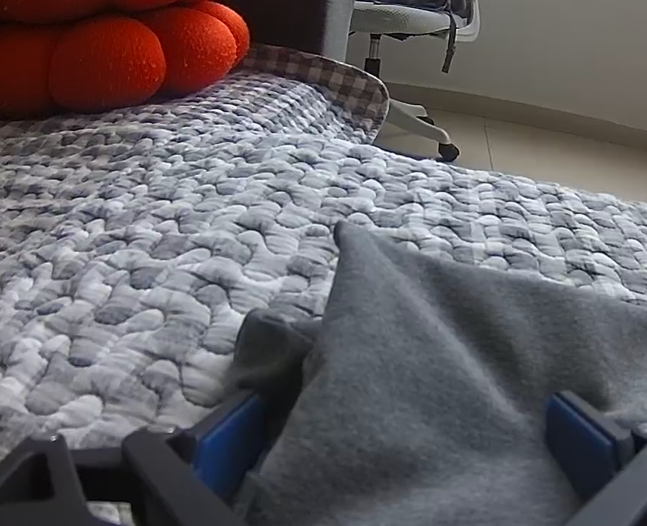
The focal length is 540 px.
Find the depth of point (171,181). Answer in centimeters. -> 32.0 cm.
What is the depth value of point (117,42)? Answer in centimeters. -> 49.7 cm.
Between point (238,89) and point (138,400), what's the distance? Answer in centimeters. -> 52.9 cm.
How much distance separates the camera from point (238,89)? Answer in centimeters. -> 62.6 cm.
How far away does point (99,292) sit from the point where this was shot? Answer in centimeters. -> 21.3 cm.
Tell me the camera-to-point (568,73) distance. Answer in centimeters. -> 202.0 cm.
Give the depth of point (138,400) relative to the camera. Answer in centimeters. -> 16.2 cm.
